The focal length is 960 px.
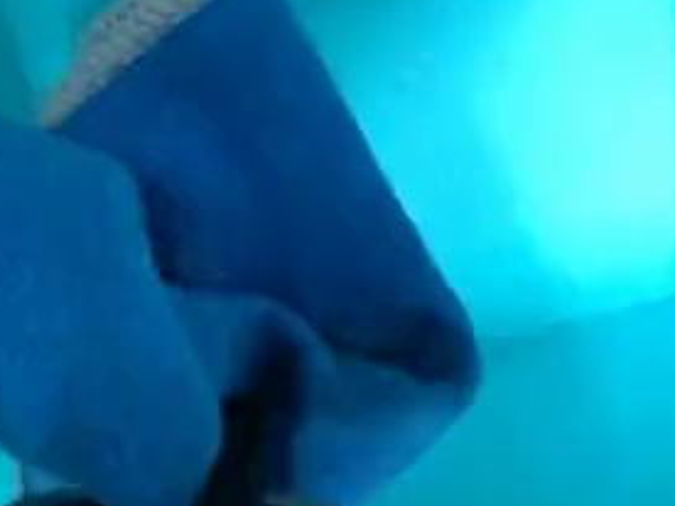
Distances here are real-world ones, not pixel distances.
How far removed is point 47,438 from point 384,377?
2.22 inches

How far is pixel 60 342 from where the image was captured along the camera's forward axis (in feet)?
0.42

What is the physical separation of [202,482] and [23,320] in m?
0.03

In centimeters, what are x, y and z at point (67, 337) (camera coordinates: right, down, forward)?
(-3.6, 1.1, 12.7)

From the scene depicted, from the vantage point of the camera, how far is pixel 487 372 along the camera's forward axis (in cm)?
34.8

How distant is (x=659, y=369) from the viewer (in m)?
0.34

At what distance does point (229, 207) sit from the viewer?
0.501 feet

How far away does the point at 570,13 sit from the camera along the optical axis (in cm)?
29.0

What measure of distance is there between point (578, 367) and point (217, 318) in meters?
0.22

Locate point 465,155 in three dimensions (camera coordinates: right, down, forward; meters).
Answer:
(0.040, -0.031, 0.308)

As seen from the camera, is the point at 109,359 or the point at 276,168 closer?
the point at 109,359

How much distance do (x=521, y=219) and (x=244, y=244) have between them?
18.8 centimetres

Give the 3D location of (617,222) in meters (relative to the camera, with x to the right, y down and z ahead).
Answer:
(0.094, -0.011, 0.335)

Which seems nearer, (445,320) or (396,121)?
(445,320)

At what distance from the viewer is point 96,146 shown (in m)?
0.15

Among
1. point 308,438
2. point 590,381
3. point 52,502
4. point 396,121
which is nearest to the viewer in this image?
point 52,502

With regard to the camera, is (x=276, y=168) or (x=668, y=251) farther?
(x=668, y=251)

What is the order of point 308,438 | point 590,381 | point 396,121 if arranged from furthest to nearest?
1. point 590,381
2. point 396,121
3. point 308,438

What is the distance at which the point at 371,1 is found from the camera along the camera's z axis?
275 millimetres

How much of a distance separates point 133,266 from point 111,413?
2.0 cm

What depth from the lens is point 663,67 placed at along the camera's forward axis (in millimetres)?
307

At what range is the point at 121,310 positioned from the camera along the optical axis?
130mm

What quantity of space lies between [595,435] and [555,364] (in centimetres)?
3.0
